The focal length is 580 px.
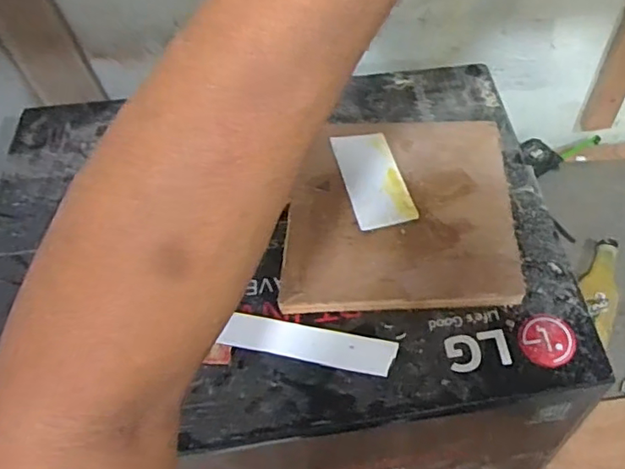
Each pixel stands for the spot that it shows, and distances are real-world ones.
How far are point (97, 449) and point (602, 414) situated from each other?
710mm

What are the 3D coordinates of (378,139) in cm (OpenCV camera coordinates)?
(7.1, -10.0, 60.0)

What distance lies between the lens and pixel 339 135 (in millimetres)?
612

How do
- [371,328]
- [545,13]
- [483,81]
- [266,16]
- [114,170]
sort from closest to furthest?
1. [266,16]
2. [114,170]
3. [371,328]
4. [483,81]
5. [545,13]

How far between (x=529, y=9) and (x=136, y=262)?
72.7 centimetres

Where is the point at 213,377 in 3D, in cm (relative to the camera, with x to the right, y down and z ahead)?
(-7.8, 11.6, 49.1)

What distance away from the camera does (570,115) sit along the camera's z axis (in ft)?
3.08

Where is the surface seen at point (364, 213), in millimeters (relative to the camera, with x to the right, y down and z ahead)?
(51, -20, 542)

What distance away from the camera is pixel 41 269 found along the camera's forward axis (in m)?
0.25

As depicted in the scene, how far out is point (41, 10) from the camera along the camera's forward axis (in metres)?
0.74

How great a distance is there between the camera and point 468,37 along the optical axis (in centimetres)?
81.4

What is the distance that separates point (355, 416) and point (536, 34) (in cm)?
62.2

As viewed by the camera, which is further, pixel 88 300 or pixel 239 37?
pixel 88 300

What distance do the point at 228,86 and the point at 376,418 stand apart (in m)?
0.32

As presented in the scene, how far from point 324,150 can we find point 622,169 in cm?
64.5

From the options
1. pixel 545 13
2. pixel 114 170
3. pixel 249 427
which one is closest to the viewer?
pixel 114 170

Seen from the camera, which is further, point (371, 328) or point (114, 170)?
point (371, 328)

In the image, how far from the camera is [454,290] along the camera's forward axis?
0.49 m

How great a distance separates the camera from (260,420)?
458 mm

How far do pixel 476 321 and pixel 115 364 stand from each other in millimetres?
328

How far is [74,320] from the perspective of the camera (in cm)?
24.4

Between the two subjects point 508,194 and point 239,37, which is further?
point 508,194

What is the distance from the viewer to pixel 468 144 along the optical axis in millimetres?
583
